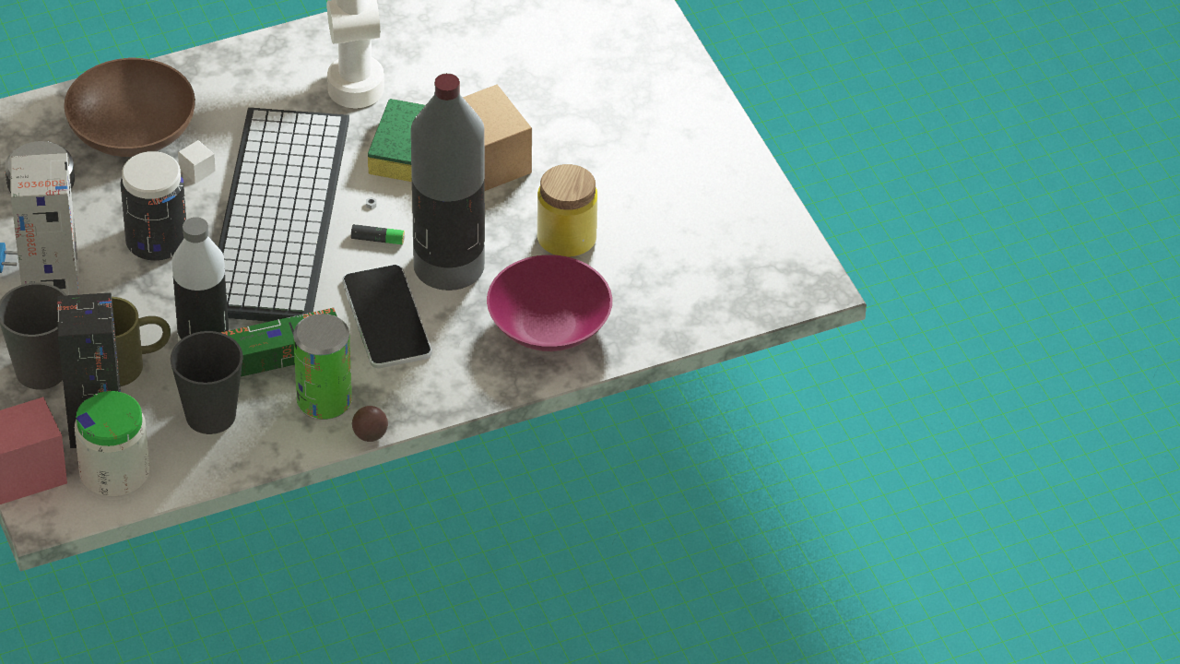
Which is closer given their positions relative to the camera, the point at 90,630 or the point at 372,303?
the point at 372,303

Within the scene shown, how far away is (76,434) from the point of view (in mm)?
4873

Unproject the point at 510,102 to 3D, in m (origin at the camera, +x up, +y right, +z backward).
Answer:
(0.287, -0.100, -5.268)

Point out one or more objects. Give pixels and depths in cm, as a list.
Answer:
- bottle (448,189): 502.8 cm
- cube (196,161): 525.5 cm

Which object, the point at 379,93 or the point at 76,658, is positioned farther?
the point at 76,658

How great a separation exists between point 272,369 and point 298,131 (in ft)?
1.29

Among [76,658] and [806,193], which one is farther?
[806,193]

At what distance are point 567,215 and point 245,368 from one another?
0.44 m

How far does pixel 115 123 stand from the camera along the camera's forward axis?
5340 mm

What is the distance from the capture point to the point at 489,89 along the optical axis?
5283 mm

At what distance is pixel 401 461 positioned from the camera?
20.045ft

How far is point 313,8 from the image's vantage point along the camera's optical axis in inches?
266.36

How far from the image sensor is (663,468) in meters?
6.11

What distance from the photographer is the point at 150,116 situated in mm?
5349

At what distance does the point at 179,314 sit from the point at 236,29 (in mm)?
1754

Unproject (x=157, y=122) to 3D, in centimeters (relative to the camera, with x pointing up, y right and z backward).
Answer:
(26.7, -55.0, -534.3)

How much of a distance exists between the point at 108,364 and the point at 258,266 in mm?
343

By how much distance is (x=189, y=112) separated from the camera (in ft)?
17.45
